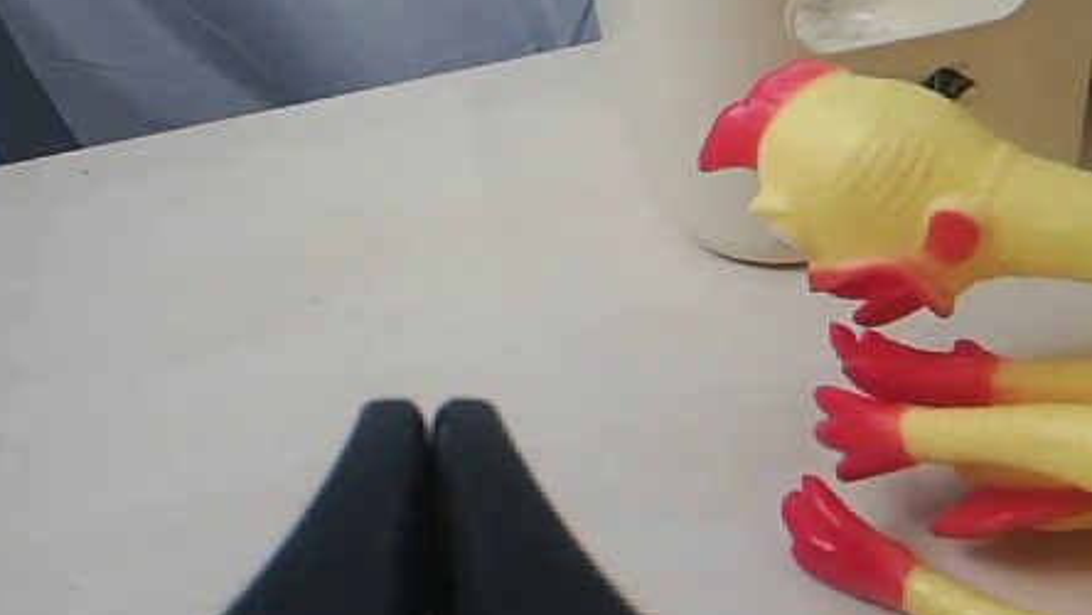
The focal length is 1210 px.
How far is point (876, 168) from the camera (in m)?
0.278
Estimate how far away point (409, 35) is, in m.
0.872
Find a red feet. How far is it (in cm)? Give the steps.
Position in the image: (842, 549)
Opposite edges: (822, 580), (866, 524)
Span in the image = sqrt((866 - 822)^2 + (580 - 524)^2) = 71 px
True span: about 2.0 cm
Distance from the camera = focal length * true span / span in the image = 1210 * 2.0 / 71 = 34.1 cm
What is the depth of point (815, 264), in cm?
29.3
